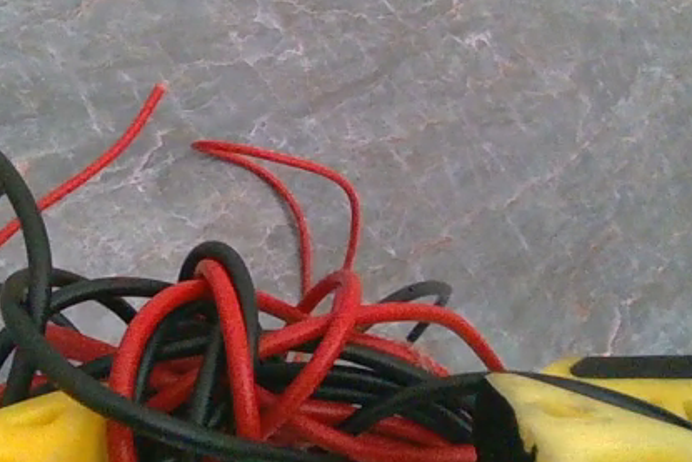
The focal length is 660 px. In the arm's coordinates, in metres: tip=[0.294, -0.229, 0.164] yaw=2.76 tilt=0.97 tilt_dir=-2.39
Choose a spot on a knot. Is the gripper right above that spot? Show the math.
Knot: at (249, 367)
Spot straight below the gripper: (298, 411)
Offset right in the image ≈ -0.009 m
Offset up in the image ≈ 0.006 m
Image right, in the arm's axes = (cos(yaw), sin(yaw)) = (cos(2.76), sin(2.76)) = (-0.928, 0.372)
Image up, in the arm's axes = (-sin(yaw), cos(yaw)) = (-0.372, -0.928)
Move = offset right × image right + offset up × image up = -0.009 × (-0.928, 0.372) + 0.006 × (-0.372, -0.928) = (0.006, -0.009) m
Goal = tip + move = (0.294, -0.229) + (0.006, -0.009) = (0.300, -0.238) m
Distance to move = √(0.006² + (-0.009)²) = 0.011 m
Lined up (within 0.02 m)? 0.011 < 0.02, so yes
